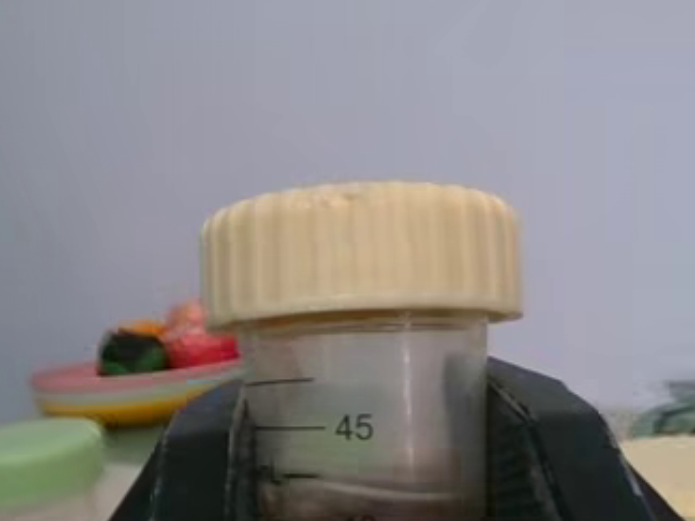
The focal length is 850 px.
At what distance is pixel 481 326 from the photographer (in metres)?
0.087

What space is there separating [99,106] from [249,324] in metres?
0.772

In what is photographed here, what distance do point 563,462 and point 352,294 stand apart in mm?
23

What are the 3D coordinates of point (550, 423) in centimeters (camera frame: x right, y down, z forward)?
(1.9, 1.5, 7.9)

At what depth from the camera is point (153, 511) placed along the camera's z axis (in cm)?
6.9

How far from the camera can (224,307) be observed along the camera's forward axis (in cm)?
8.3

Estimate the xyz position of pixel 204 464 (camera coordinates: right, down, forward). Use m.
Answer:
(-0.013, 0.018, 0.075)

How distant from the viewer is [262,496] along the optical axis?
8.3cm

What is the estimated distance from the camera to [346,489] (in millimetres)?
80

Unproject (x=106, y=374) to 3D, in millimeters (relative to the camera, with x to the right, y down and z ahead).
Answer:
(-204, 96, 697)

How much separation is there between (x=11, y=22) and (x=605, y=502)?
0.879 metres

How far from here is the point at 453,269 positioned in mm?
80

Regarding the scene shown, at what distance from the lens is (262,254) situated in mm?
80

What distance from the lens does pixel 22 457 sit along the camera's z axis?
173 mm

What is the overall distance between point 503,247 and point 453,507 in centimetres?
2.6

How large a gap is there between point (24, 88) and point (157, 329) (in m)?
0.285

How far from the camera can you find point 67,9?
0.811m
